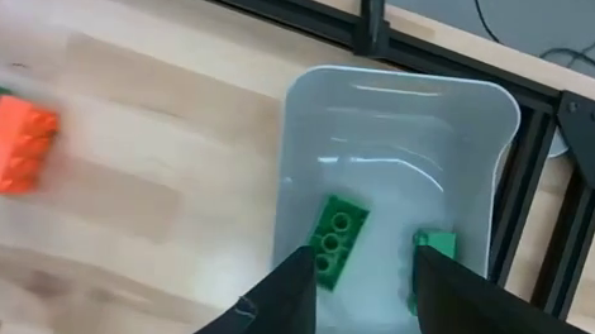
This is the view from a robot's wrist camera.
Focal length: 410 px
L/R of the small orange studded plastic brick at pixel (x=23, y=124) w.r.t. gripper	Left
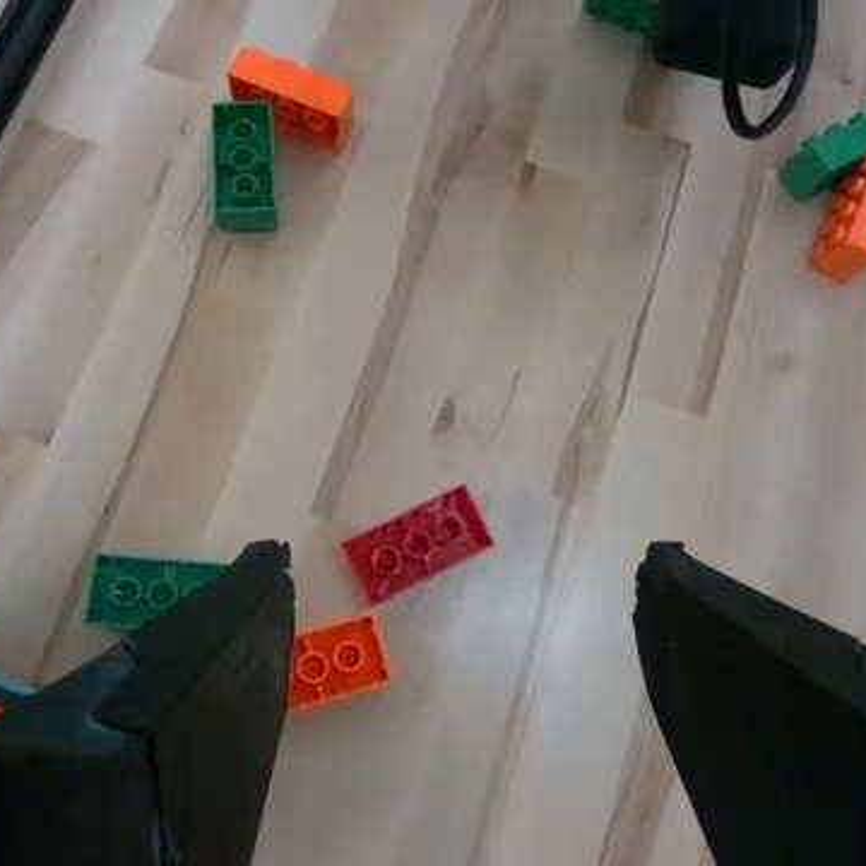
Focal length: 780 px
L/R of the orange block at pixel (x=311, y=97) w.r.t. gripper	Left
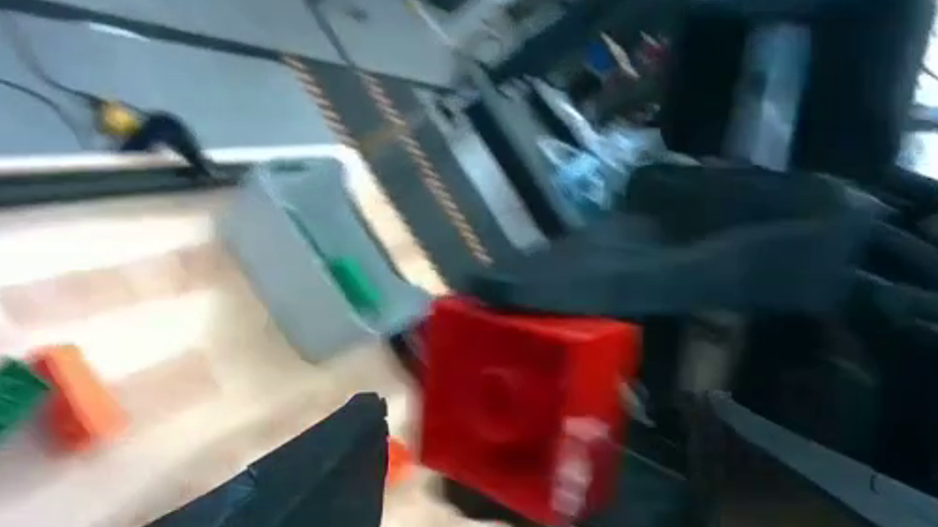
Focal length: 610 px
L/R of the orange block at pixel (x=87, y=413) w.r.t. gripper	Left
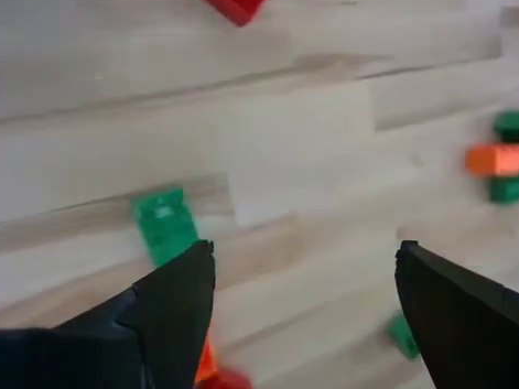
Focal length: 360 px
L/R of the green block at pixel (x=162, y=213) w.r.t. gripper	Left
